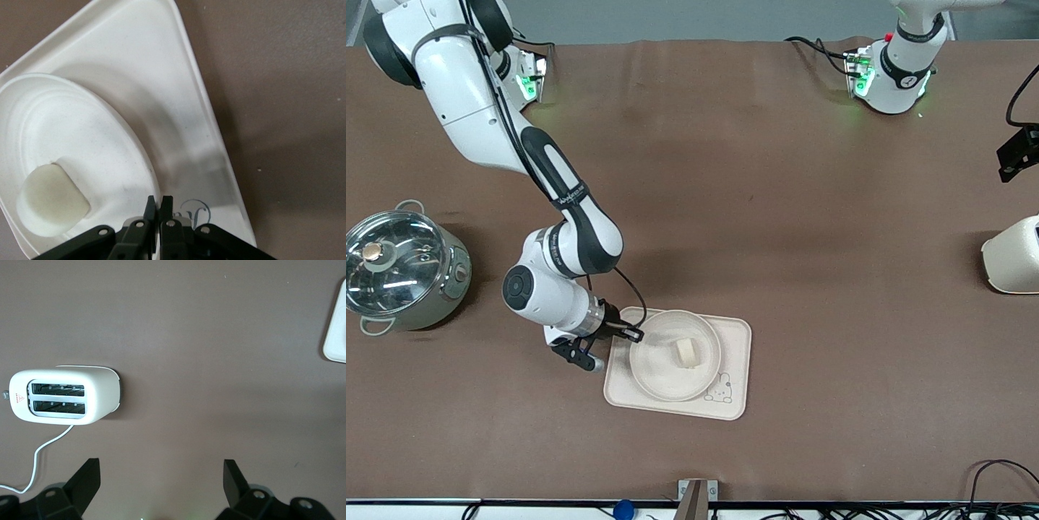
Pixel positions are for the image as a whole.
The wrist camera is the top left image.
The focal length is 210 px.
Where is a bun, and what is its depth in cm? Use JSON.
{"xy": [51, 201], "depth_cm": 18.5}
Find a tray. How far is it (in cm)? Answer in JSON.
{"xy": [162, 75], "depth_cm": 14.2}
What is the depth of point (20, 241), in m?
0.236
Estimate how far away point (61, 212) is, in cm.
18.6
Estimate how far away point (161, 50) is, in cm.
13.8
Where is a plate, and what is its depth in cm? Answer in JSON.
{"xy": [38, 89], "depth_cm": 17.5}
